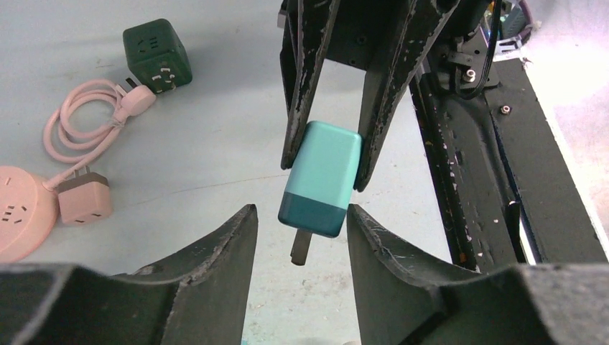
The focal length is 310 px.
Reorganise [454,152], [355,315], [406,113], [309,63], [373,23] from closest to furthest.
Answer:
1. [309,63]
2. [373,23]
3. [355,315]
4. [454,152]
5. [406,113]

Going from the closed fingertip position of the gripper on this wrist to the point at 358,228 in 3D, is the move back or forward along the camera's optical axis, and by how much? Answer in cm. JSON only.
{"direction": "back", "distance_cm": 3.8}

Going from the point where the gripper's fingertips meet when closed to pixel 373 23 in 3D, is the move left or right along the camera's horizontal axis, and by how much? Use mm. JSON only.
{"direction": "right", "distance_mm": 36}

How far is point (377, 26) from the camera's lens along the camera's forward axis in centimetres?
15.5

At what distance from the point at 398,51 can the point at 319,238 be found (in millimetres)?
223

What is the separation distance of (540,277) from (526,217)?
0.331 m

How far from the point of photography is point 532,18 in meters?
0.386

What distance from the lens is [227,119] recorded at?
0.367m

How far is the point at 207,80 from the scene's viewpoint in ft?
1.278

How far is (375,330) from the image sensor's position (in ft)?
0.291

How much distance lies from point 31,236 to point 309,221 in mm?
341

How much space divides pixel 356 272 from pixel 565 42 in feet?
1.460

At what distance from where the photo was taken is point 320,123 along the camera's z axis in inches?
5.01

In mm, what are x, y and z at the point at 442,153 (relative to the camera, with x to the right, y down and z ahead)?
(148, -21, 335)

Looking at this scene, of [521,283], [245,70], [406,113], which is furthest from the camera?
[245,70]

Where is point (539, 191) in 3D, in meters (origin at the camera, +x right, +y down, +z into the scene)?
(0.236, 0.019, 0.309)

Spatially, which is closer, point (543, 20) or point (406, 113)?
point (406, 113)

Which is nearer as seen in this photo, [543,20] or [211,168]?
[211,168]

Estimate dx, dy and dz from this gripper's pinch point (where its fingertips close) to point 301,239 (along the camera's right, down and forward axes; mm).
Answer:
(0, 11, -16)

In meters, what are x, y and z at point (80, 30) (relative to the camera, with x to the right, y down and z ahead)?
(-0.322, -0.203, 0.435)

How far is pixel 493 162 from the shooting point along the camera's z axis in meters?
0.325

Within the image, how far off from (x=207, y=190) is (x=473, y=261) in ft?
0.914

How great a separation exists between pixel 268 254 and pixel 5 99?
405 millimetres

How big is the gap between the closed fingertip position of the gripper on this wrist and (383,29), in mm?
99

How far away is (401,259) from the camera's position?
0.081 meters

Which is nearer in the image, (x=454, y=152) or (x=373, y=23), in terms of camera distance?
(x=373, y=23)

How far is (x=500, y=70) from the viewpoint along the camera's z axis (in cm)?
36.3
